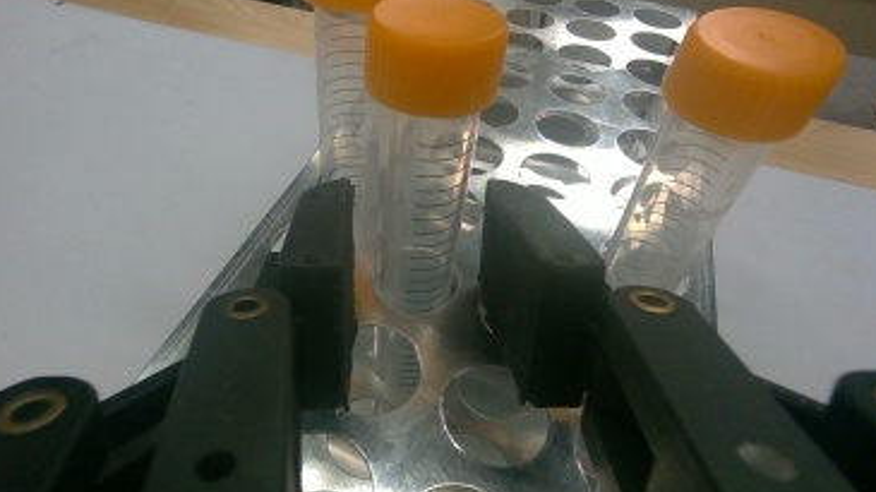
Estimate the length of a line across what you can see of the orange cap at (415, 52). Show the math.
Physical size ≈ 1.9 cm
Endpoints: (368, 48), (502, 60)
Size in pixels = sqrt((502 - 368)^2 + (60 - 48)^2) = 135 px
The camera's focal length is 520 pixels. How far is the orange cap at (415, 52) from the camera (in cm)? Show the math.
Distance from the camera = focal length * physical size / size in pixels = 520 * 1.9 / 135 = 7.3 cm
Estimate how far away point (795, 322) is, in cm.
20.0
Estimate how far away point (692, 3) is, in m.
1.200
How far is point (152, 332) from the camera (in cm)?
18.4
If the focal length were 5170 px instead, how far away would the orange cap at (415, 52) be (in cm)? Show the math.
Distance from the camera = focal length * physical size / size in pixels = 5170 * 1.9 / 135 = 72.8 cm
